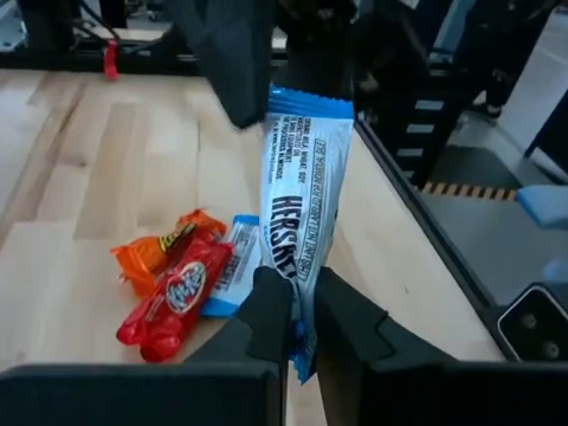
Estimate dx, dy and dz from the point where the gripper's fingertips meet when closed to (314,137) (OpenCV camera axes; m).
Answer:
(0.005, -0.043, 0.006)

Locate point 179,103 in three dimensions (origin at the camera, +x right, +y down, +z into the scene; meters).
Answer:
(-0.123, -0.128, 0.442)

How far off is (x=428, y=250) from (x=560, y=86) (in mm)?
2695

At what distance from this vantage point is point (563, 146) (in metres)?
2.096

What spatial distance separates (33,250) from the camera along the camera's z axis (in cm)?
25.1

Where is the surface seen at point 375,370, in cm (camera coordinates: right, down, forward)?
(1.5, 2.5, 6.2)

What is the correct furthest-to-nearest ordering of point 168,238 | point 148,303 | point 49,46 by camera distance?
point 49,46 → point 168,238 → point 148,303

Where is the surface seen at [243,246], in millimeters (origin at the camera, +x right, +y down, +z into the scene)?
(-29, 24, 268)

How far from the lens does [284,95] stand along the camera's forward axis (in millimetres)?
123

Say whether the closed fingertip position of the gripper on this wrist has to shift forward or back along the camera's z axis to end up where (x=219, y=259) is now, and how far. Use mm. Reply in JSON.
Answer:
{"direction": "forward", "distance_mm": 134}

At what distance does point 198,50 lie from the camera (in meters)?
0.128

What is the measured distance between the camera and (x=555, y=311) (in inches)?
8.39

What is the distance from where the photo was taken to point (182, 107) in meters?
0.435

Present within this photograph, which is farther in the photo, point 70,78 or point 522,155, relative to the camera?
point 522,155

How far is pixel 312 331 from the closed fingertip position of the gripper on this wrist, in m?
0.018

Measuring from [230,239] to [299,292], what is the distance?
0.181 m

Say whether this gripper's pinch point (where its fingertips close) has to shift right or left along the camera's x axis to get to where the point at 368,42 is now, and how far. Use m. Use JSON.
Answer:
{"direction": "right", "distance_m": 0.034}

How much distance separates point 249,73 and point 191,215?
17.6 cm

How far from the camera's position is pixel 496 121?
2.683m

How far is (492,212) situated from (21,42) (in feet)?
6.241

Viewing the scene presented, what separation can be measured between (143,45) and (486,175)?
2.046m

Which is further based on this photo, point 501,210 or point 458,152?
point 458,152

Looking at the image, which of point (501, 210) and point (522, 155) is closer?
point (501, 210)

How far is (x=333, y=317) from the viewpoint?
80mm

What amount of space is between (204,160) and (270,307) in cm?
29.9

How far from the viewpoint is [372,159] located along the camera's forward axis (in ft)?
1.335

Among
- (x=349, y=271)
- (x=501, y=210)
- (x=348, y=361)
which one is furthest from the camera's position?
(x=501, y=210)
